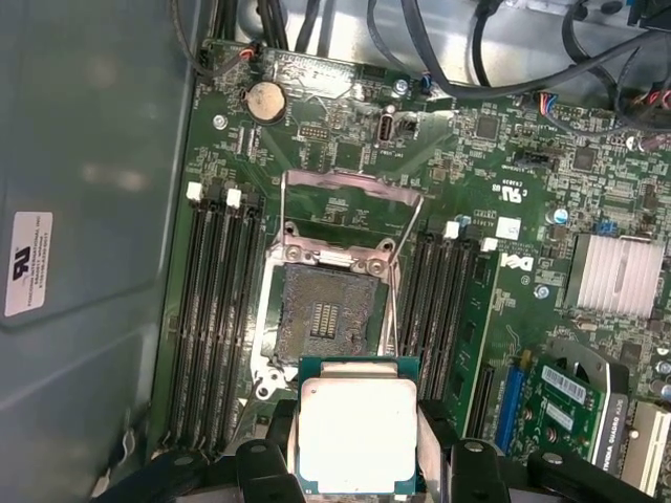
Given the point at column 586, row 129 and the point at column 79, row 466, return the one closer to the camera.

the point at column 79, row 466

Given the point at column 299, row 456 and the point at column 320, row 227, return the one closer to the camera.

the point at column 299, row 456

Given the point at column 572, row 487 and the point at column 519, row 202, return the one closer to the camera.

the point at column 572, row 487

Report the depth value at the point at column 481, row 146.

23.3 cm

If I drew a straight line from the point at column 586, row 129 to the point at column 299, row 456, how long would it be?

22.9 cm

